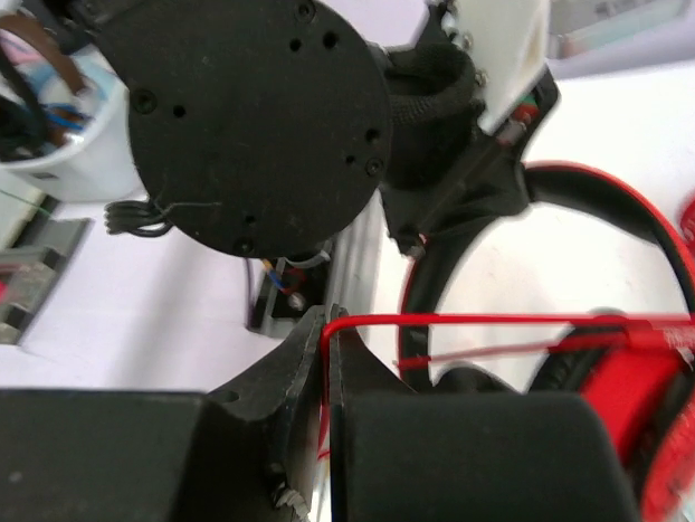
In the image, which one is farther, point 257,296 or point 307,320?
point 257,296

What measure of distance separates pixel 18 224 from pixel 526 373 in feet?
2.99

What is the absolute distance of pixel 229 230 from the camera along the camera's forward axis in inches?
3.94

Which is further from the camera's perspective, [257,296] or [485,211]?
[257,296]

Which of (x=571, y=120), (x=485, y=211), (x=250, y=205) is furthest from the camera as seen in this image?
(x=571, y=120)

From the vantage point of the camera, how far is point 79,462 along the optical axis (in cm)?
3.1

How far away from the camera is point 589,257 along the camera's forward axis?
1.536 ft

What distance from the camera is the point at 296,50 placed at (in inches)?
3.58

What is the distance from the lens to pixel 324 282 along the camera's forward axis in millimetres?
545

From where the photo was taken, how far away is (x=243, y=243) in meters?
0.10

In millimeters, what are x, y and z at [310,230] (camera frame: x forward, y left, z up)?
(106, 9, 7)

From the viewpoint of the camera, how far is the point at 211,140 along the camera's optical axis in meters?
0.09

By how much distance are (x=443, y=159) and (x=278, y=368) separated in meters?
0.12

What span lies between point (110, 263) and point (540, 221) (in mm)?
639

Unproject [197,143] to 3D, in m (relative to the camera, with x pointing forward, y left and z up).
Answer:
(0.090, 0.031, 0.024)

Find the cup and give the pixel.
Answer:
[616, 396]

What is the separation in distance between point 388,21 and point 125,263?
53.7cm

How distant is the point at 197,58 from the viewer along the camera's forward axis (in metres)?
0.08
